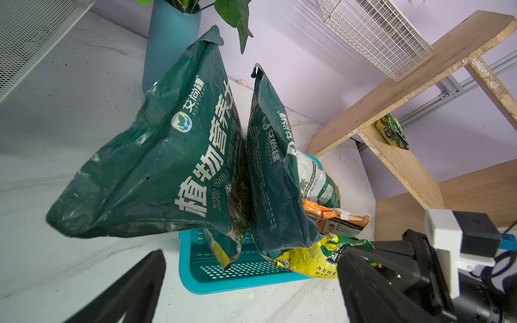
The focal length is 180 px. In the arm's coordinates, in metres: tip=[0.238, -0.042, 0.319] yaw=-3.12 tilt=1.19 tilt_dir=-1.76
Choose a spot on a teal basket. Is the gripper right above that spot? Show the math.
Teal basket: pixel (203, 276)
Going straight down, the gripper lands at: (186, 292)
Error right in the picture ≈ 0.022 m
Error up in the picture ≈ 0.020 m
Picture right, in the arm's axes = (cos(yaw), sin(yaw)) = (cos(-3.12), sin(-3.12)) = (-1.000, -0.022)
Picture up, in the arm's axes = (-sin(yaw), cos(yaw)) = (0.022, -1.000)
Move = error right × picture right + error up × picture up = 0.022 × (-1.000, -0.022) + 0.020 × (0.022, -1.000) = (-0.022, -0.020) m
Goal = tip + move = (0.238, -0.042) + (-0.022, -0.020) = (0.216, -0.062) m
Distance to move = √((-0.022)² + (-0.020)²) = 0.030 m
Lined up (within 0.02 m)? 0.030 ≥ 0.02, so no
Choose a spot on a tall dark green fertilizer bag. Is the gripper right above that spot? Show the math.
Tall dark green fertilizer bag: pixel (166, 179)
Going straight down, the gripper lands at: (186, 292)
Error right in the picture ≈ -0.056 m
Error up in the picture ≈ 0.055 m
Picture right, in the arm's axes = (cos(yaw), sin(yaw)) = (cos(-3.12), sin(-3.12)) = (-1.000, -0.022)
Picture up, in the arm's axes = (-sin(yaw), cos(yaw)) = (0.022, -1.000)
Move = error right × picture right + error up × picture up = -0.056 × (-1.000, -0.022) + 0.055 × (0.022, -1.000) = (0.057, -0.054) m
Goal = tip + move = (0.238, -0.042) + (0.057, -0.054) = (0.295, -0.096) m
Distance to move = √(0.057² + (-0.054)²) = 0.079 m
Lined up (within 0.02 m)? 0.079 ≥ 0.02, so no
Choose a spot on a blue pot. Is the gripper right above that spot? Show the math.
Blue pot: pixel (175, 26)
Going straight down, the gripper lands at: (186, 292)
Error right in the picture ≈ -0.118 m
Error up in the picture ≈ 0.327 m
Picture right, in the arm's axes = (cos(yaw), sin(yaw)) = (cos(-3.12), sin(-3.12)) = (-1.000, -0.022)
Picture up, in the arm's axes = (-sin(yaw), cos(yaw)) = (0.022, -1.000)
Move = error right × picture right + error up × picture up = -0.118 × (-1.000, -0.022) + 0.327 × (0.022, -1.000) = (0.125, -0.324) m
Goal = tip + move = (0.238, -0.042) + (0.125, -0.324) = (0.363, -0.366) m
Distance to move = √(0.125² + (-0.324)²) = 0.347 m
Lined up (within 0.02 m)? 0.347 ≥ 0.02, so no
